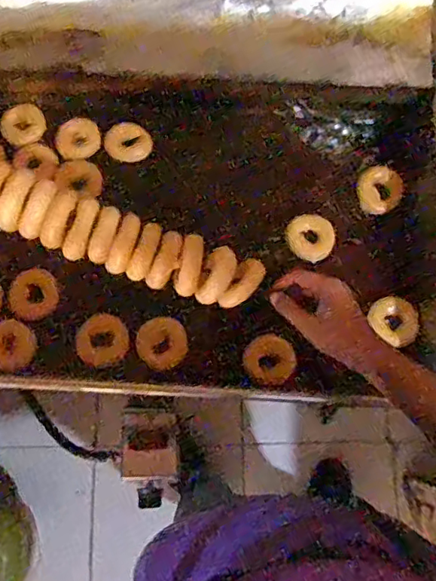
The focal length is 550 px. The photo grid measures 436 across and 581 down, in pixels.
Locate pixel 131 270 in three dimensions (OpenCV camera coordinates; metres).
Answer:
(-0.109, -0.029, 0.676)

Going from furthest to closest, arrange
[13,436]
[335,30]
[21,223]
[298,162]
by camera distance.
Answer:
[13,436] > [298,162] > [335,30] > [21,223]

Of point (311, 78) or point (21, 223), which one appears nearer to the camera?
point (21, 223)

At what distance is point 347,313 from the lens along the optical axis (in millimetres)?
675

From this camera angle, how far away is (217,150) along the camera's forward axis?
3.027 feet

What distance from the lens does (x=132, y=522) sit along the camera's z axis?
1.539 meters

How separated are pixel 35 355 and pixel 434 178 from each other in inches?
26.24

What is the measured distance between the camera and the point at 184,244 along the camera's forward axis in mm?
674

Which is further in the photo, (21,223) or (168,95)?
(168,95)

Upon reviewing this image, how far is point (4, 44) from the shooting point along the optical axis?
0.815 metres

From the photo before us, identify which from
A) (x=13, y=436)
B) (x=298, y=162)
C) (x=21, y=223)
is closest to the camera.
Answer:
(x=21, y=223)

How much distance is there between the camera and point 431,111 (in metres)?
0.813

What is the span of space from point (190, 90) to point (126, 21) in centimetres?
14.9

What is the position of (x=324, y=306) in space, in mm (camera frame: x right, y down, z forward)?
(127, 14, 676)

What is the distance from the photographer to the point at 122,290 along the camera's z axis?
88.6 centimetres

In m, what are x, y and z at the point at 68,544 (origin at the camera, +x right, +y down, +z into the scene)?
(-0.396, 0.651, 1.496)

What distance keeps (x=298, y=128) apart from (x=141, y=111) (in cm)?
26.7

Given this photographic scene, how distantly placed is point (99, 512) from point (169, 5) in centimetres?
129.0

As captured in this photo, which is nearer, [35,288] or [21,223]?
[21,223]

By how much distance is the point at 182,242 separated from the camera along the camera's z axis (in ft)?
2.227

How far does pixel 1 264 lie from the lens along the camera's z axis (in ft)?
2.780

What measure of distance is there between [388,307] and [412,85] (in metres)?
0.338

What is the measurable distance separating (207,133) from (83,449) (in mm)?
591
